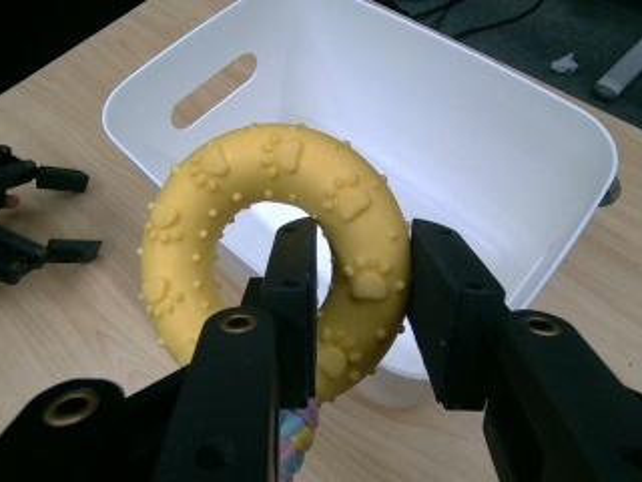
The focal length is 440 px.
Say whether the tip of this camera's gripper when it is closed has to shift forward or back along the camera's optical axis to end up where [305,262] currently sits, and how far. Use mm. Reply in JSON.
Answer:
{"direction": "back", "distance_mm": 28}

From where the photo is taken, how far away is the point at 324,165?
9.5cm

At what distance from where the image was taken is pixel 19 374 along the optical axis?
341mm

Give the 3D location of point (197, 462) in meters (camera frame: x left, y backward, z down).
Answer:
(0.013, -0.048, 0.024)

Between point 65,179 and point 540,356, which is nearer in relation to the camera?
point 540,356

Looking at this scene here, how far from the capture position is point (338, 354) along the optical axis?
96 millimetres

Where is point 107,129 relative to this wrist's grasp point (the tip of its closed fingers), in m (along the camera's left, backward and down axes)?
(0.132, -0.138, -0.070)

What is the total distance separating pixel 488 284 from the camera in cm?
7.5

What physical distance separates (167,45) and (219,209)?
1.606 feet

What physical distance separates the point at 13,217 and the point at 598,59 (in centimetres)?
152.6

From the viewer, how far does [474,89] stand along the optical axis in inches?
10.65

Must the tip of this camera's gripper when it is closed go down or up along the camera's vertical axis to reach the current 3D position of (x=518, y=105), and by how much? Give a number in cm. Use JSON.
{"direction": "up", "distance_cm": 8.7}

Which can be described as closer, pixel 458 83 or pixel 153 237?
pixel 153 237

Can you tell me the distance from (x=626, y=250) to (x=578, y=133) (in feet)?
0.56

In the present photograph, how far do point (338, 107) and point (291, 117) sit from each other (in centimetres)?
4.8

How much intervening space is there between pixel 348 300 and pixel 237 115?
29.5 cm

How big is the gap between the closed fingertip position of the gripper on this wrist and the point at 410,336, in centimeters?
23.2

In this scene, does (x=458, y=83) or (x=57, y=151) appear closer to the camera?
(x=458, y=83)

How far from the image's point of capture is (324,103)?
38.5 centimetres

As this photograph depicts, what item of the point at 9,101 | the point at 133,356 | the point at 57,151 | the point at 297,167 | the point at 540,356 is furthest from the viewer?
the point at 9,101

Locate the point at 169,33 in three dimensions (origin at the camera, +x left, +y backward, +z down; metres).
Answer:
(0.179, -0.516, -0.246)

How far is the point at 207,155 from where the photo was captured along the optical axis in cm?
9.6

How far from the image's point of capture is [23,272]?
0.33 meters

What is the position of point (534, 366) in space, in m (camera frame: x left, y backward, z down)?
(-0.030, -0.060, 0.018)

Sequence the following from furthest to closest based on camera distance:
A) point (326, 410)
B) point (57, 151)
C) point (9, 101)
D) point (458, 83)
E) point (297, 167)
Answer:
point (9, 101), point (57, 151), point (326, 410), point (458, 83), point (297, 167)

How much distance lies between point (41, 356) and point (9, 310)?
0.06 meters

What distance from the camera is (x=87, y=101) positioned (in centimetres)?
47.5
